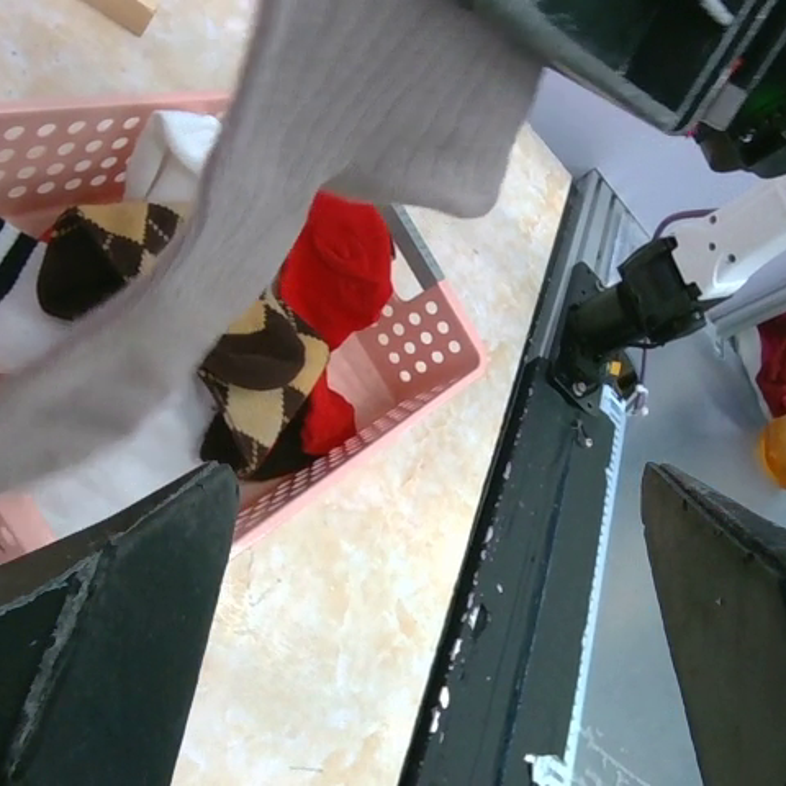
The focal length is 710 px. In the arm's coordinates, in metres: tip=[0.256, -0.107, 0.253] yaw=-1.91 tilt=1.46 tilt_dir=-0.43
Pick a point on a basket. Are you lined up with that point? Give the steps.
Basket: at (420, 352)
Going straight down, the gripper lands at: (87, 660)
Gap right in the image ≈ 0.152 m
Gap up in the image ≈ 0.214 m
Image right, in the arm's axes = (cos(yaw), sin(yaw)) = (cos(-1.91), sin(-1.91)) = (-0.333, -0.943)
Image up, in the arm's axes = (-sin(yaw), cos(yaw)) = (0.943, -0.333)
Move = gap right × image right + gap up × image up = 0.152 × (-0.333, -0.943) + 0.214 × (0.943, -0.333) = (0.151, -0.215) m
New position = tip + move = (0.256, -0.107) + (0.151, -0.215) = (0.407, -0.322) m
Length of the move = √(0.151² + (-0.215)²) = 0.263 m
Lined up (within 0.02 m)? 0.263 ≥ 0.02, so no
